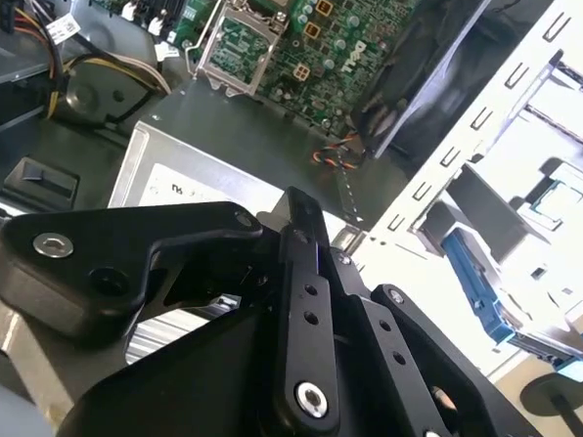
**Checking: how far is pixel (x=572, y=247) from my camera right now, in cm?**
43.3

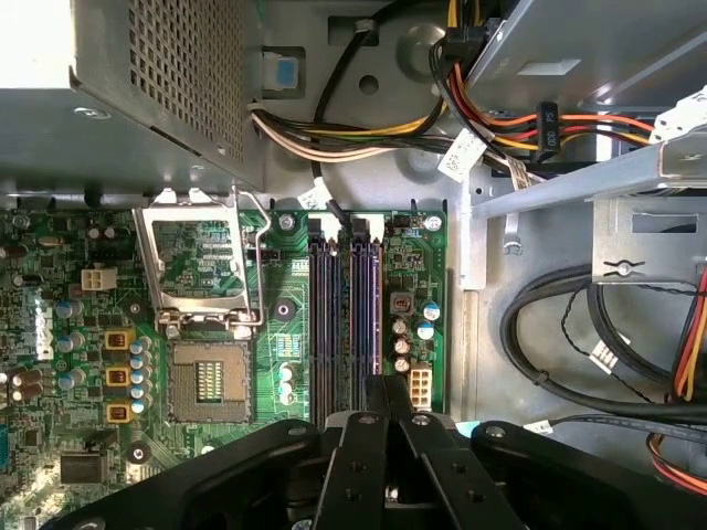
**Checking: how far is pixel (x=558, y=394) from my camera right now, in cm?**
22.0

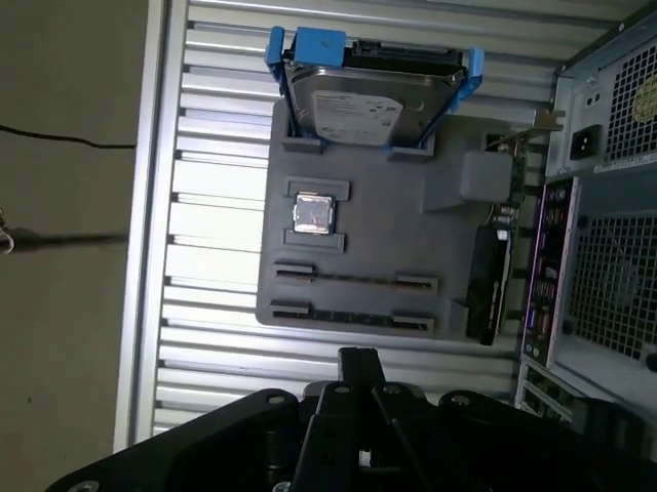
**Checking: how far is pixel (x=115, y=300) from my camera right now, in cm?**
116.5

